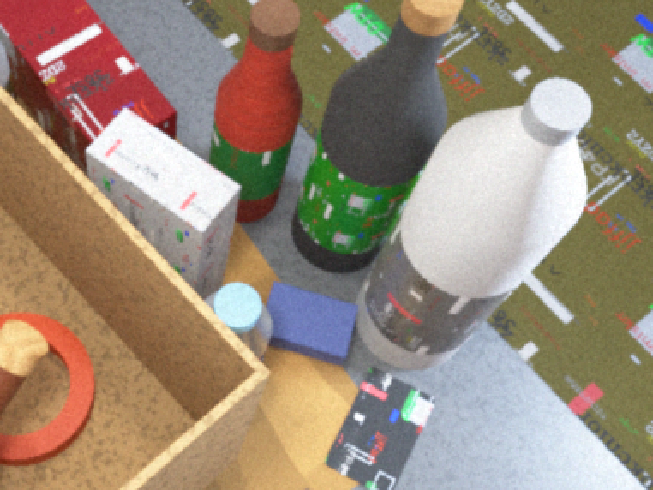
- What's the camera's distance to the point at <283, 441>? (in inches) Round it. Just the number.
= 29
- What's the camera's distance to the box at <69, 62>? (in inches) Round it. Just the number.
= 29
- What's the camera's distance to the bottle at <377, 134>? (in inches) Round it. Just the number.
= 25
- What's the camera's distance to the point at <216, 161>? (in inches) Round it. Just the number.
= 29
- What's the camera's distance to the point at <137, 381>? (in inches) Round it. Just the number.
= 29
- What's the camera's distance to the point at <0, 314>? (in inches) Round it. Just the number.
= 29
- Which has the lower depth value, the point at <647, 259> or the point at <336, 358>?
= point at <336, 358>
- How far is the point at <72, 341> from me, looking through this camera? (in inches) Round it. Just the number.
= 28
